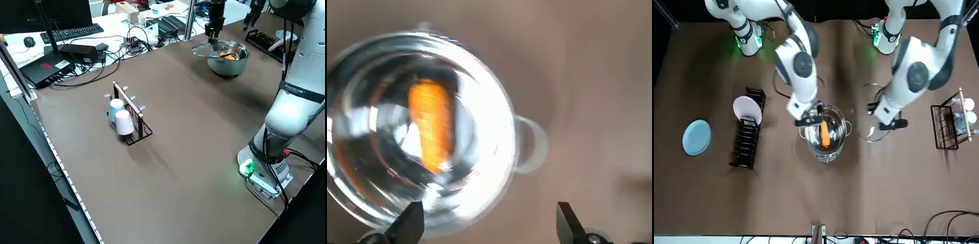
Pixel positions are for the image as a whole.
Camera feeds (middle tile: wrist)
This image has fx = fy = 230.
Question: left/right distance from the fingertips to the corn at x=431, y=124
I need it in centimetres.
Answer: It comes to 9.7 cm left.

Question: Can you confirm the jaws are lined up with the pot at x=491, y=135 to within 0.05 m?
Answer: Yes

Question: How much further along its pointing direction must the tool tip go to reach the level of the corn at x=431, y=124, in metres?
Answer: That'd be 0.173 m.

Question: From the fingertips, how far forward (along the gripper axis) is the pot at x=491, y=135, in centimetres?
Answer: The pot at x=491, y=135: 19.4 cm.

